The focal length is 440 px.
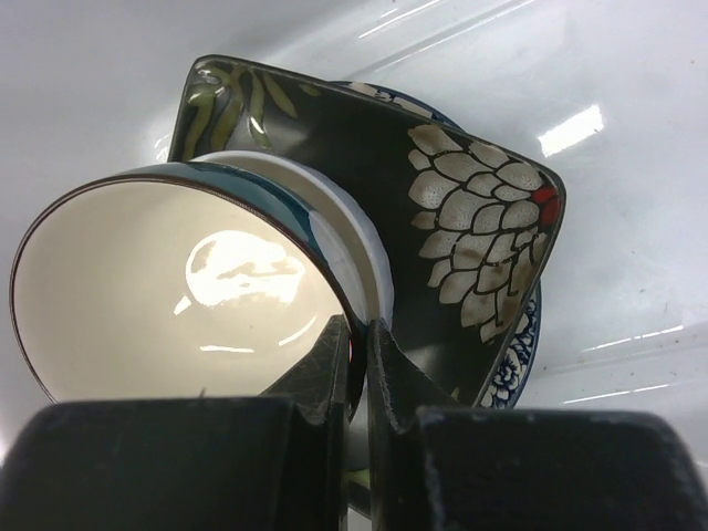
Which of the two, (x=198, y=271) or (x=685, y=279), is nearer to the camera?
(x=198, y=271)

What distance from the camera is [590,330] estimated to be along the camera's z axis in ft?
0.805

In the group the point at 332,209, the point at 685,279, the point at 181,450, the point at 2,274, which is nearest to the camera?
the point at 181,450

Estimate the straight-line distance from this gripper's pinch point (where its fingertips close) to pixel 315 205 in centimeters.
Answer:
4.3

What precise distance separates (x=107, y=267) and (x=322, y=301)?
75 millimetres

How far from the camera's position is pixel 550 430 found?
3.2cm

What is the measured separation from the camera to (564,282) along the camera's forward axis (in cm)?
24.4

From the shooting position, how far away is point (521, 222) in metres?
0.180

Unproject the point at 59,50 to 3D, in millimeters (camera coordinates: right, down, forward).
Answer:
(-213, -155, 301)

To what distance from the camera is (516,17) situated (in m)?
0.221

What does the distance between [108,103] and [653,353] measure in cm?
38.7

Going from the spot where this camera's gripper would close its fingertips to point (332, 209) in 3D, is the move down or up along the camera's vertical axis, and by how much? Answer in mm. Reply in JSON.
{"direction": "up", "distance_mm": 39}

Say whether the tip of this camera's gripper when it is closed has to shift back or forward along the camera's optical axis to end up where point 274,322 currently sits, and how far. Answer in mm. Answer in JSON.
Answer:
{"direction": "forward", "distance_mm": 20}

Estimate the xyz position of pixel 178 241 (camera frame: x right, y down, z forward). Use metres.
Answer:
(-0.066, -0.011, 0.157)

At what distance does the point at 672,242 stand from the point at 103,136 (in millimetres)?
375

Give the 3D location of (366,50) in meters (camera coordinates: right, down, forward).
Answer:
(0.002, -0.126, 0.246)

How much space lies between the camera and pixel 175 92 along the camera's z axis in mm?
287

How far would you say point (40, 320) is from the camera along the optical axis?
142 millimetres

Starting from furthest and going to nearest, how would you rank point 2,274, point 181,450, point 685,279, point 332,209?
point 2,274, point 685,279, point 332,209, point 181,450

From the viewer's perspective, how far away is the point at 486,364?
0.642ft

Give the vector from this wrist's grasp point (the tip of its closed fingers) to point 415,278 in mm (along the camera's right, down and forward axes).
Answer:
(27, -15, 65)

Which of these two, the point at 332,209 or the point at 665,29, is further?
the point at 665,29

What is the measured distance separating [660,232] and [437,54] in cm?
15.2

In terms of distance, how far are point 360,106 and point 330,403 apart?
15.2cm

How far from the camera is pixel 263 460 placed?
33 mm

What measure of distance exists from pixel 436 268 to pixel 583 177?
3.84 inches
